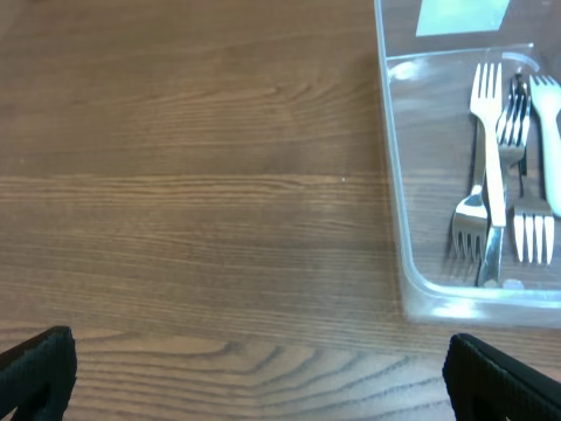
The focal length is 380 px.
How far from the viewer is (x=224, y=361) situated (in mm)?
291

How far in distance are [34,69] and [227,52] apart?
0.293 meters

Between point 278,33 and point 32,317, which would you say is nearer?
point 32,317

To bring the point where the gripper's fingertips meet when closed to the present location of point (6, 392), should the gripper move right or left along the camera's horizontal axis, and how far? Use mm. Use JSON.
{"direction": "left", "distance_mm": 46}

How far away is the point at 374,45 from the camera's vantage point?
0.446m

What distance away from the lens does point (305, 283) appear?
0.313 metres

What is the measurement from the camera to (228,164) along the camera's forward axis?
15.26 inches

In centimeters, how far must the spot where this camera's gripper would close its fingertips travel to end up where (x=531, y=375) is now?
5.7

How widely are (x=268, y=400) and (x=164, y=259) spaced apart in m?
0.152

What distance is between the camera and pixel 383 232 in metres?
0.327

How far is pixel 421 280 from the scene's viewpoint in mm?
208

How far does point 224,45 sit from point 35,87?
0.893ft

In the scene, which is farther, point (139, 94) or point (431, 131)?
point (139, 94)

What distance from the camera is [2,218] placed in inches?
15.63

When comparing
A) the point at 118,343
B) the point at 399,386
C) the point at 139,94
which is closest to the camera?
the point at 399,386

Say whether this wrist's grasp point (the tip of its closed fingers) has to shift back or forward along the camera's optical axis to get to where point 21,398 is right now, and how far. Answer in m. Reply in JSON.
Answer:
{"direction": "back", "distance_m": 0.023}

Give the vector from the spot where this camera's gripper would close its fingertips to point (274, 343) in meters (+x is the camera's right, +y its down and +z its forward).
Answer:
(0.000, 0.068, 0.197)

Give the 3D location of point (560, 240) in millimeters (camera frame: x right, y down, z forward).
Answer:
(217, 23, 301)

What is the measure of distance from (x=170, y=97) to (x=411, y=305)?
356 mm

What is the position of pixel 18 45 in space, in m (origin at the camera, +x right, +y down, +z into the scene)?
(-0.413, -0.260, 0.573)

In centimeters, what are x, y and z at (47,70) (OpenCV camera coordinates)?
(-33.4, -20.0, 52.5)

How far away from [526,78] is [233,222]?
0.325 metres

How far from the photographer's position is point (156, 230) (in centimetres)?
35.9

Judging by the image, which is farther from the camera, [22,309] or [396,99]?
[396,99]

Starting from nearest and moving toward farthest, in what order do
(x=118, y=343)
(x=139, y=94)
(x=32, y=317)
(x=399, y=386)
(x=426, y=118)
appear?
1. (x=399, y=386)
2. (x=118, y=343)
3. (x=32, y=317)
4. (x=426, y=118)
5. (x=139, y=94)

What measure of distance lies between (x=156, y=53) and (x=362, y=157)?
32.5 cm

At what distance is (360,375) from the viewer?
0.895 ft
